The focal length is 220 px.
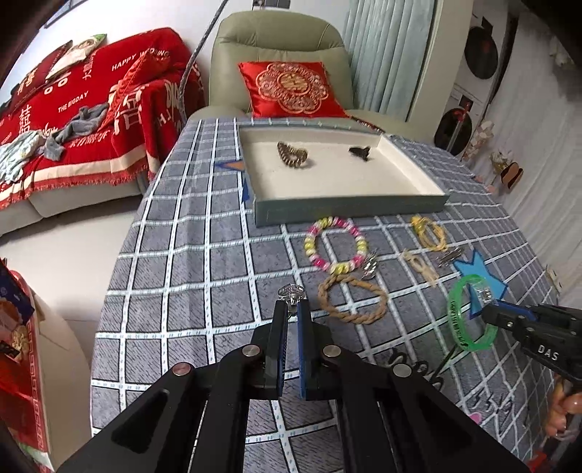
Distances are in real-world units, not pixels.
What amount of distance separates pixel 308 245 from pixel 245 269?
0.06m

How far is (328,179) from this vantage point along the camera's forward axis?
0.979 feet

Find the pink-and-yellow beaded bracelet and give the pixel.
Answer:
(334, 245)

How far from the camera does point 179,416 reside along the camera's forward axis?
0.04m

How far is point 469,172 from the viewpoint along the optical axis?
1.597 ft

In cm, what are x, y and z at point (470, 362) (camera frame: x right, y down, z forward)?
(17.6, 11.4, 14.9)

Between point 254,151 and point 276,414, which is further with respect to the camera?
point 254,151

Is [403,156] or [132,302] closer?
[132,302]

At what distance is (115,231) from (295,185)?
1083mm

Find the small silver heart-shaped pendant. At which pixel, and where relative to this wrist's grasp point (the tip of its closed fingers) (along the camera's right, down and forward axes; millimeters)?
[291,292], offset (-1, -6, 16)

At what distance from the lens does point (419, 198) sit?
0.853ft

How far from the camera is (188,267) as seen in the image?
188 mm

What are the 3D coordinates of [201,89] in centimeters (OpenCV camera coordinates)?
(-57.6, -99.9, 105.8)

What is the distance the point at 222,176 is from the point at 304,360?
0.888 ft

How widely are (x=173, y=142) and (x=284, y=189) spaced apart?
69.1 cm

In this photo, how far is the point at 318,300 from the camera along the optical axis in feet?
0.60

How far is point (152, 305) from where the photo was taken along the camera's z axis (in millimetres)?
159

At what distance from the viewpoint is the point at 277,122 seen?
0.44 metres

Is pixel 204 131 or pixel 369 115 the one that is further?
pixel 369 115
